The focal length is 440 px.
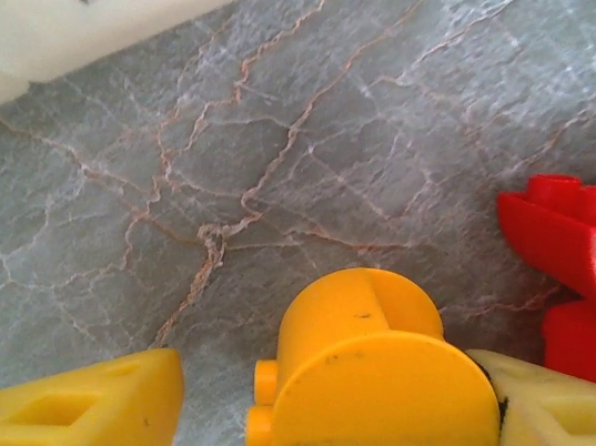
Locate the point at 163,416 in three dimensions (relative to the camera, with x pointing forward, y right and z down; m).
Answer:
(0.093, -0.028, 0.041)

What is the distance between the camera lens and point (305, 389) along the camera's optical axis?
6.9 centimetres

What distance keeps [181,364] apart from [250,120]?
0.195ft

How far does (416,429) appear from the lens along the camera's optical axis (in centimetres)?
6.9

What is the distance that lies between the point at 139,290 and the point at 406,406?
0.063 meters

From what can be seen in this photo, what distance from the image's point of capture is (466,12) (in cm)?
8.6

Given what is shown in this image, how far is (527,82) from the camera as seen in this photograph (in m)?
0.089

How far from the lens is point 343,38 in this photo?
87 mm

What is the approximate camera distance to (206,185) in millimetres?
94

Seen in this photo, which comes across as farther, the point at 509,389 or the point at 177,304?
the point at 177,304

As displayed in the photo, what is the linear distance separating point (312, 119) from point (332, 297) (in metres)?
0.037

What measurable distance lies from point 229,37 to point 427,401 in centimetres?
7.6

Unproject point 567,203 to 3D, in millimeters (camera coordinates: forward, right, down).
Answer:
(80, 50, -4)

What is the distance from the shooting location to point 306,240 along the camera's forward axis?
0.097 meters

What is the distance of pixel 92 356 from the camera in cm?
10.4

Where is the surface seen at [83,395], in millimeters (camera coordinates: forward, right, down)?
(74, -36, 29)

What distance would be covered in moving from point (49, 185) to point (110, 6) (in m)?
0.053

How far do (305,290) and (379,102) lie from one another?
1.71 inches

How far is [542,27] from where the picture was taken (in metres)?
0.086

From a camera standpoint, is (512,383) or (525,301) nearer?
(512,383)

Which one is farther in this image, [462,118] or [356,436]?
[462,118]
